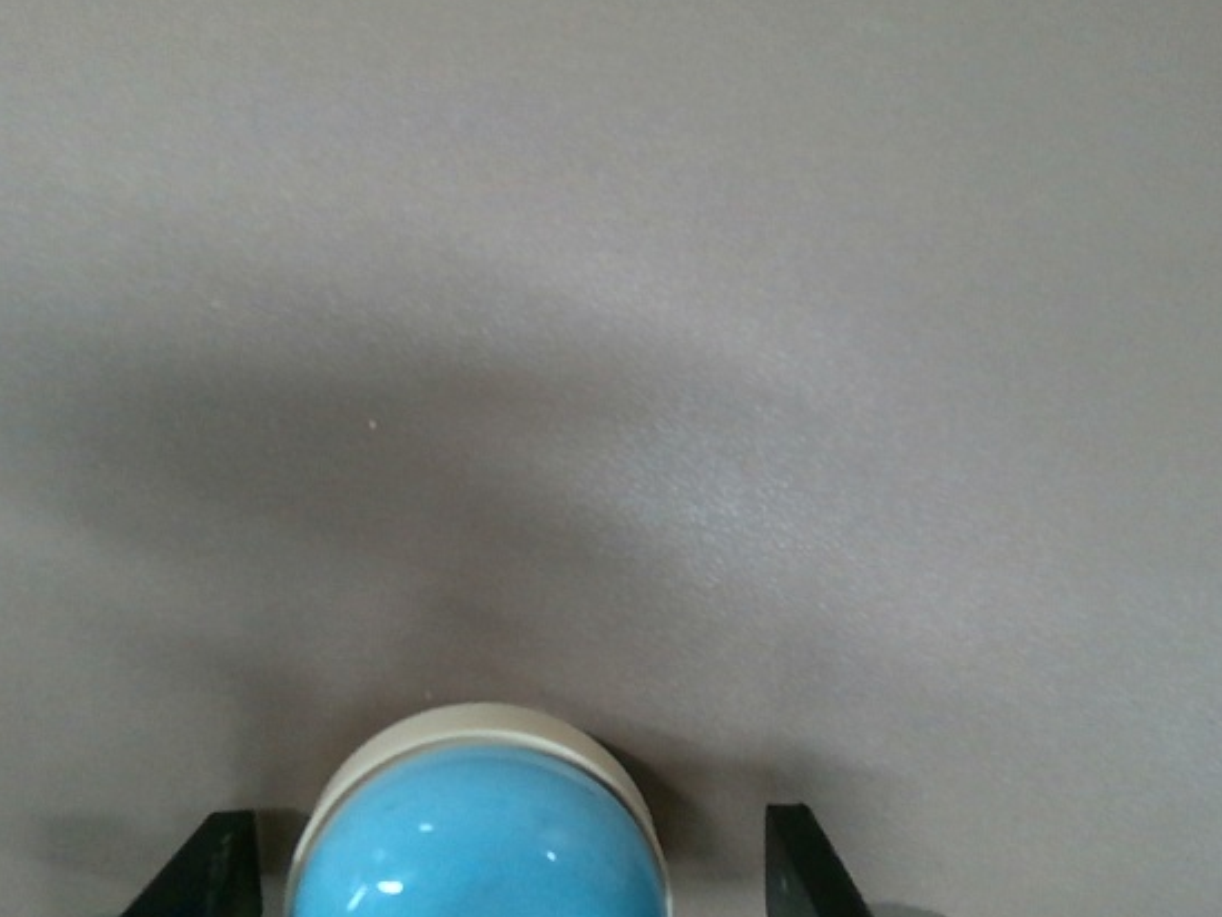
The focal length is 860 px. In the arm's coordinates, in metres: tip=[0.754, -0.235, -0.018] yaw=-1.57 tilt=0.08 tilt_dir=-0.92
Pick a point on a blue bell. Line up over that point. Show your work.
Blue bell: at (477, 902)
Spot straight below the gripper: (511, 822)
Gap right in the image ≈ -0.005 m
Gap up in the image ≈ 0.010 m (measured parallel to the ground, though from here the point appears below the landing spot)
Image right, in the arm's axes = (cos(yaw), sin(yaw)) = (cos(-1.57), sin(-1.57)) = (0.001, -1.000)
Image up, in the arm's axes = (-sin(yaw), cos(yaw)) = (1.000, 0.001)
Move = gap right × image right + gap up × image up = -0.005 × (0.001, -1.000) + 0.010 × (1.000, 0.001) = (0.010, 0.005) m
New position = tip + move = (0.754, -0.235) + (0.010, 0.005) = (0.764, -0.230) m
Distance to move = √(0.010² + 0.005²) = 0.011 m
Lined up already (within 0.02 m)? 0.011 < 0.02, so yes
